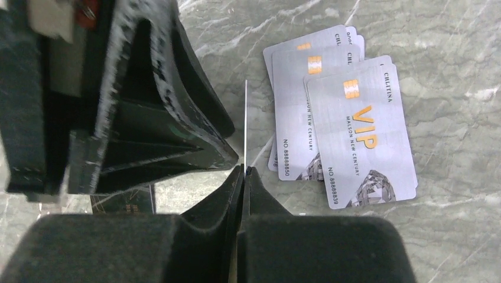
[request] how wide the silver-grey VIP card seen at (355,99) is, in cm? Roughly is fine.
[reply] approx. 5 centimeters
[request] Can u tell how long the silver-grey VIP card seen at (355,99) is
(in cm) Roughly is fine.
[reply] approx. 8 centimeters
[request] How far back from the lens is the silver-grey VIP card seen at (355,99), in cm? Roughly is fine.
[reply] approx. 16 centimeters
